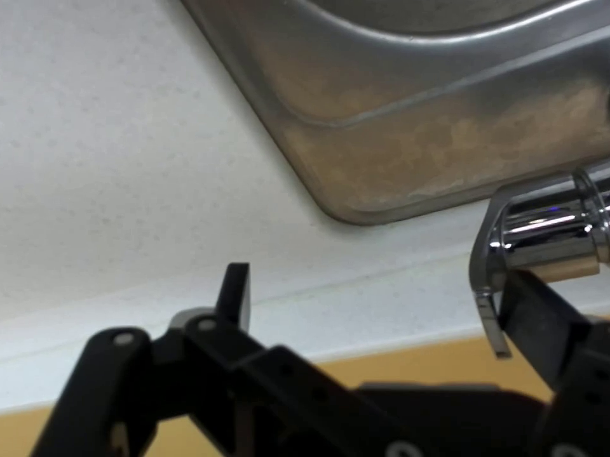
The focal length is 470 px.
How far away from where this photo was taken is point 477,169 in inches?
10.83

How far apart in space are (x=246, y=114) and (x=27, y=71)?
3.74 inches

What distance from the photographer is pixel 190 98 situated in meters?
0.210

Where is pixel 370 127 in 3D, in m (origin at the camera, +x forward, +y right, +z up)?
(0.249, 0.035, 0.054)

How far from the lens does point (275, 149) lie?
24.7cm

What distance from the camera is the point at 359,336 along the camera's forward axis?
330mm

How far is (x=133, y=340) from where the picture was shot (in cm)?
10.5

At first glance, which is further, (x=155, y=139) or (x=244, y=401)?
(x=155, y=139)

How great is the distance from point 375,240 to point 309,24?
0.151m

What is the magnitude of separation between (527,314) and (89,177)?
22.1cm

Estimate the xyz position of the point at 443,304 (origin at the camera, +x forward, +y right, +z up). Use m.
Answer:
(0.315, 0.093, -0.051)

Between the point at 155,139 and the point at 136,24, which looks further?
the point at 155,139

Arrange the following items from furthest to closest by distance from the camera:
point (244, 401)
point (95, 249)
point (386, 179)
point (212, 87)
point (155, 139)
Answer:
point (95, 249)
point (386, 179)
point (155, 139)
point (212, 87)
point (244, 401)

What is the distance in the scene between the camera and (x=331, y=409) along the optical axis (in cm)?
8.0

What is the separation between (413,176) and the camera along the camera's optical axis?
0.910ft

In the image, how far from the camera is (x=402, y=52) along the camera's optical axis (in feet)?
0.729

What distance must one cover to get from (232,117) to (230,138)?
13 mm

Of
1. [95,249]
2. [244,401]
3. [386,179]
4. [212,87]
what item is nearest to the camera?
[244,401]

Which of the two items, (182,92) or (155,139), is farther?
(155,139)

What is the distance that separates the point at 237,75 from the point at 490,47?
4.68 inches

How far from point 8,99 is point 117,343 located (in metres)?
0.163

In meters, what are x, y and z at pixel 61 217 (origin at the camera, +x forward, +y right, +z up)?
(0.279, -0.148, 0.007)

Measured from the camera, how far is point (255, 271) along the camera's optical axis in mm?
337
